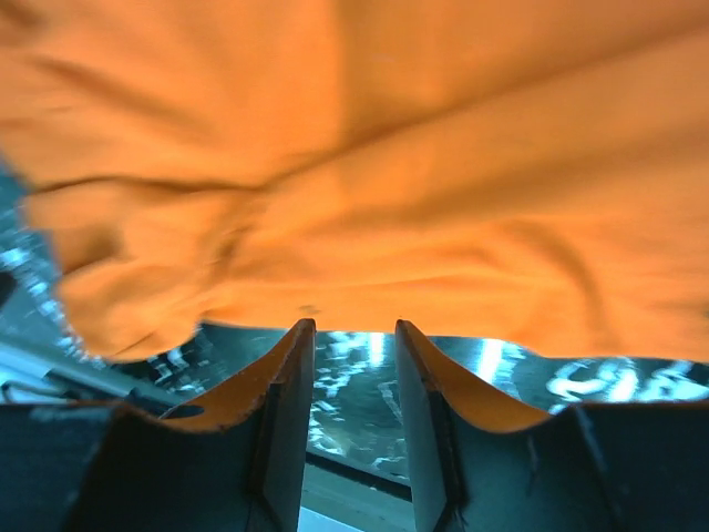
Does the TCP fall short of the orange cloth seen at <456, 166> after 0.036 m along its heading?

Yep

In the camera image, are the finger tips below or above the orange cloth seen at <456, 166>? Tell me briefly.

The finger tips appear below the orange cloth seen at <456, 166> in the camera image.

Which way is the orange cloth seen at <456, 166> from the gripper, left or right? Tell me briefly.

Horizontally, the orange cloth seen at <456, 166> is offset from the gripper to the right.

